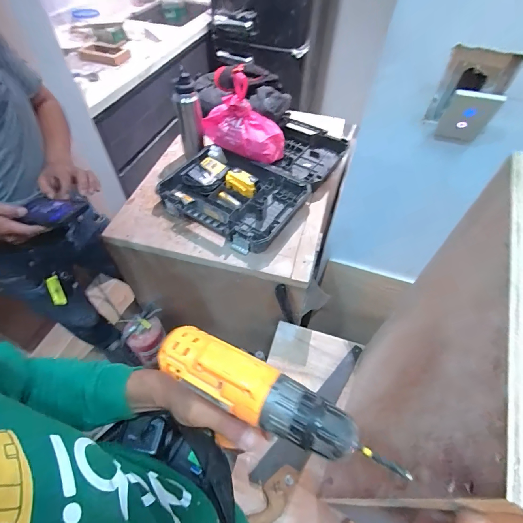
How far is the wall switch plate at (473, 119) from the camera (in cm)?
64.0
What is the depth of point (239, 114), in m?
1.012
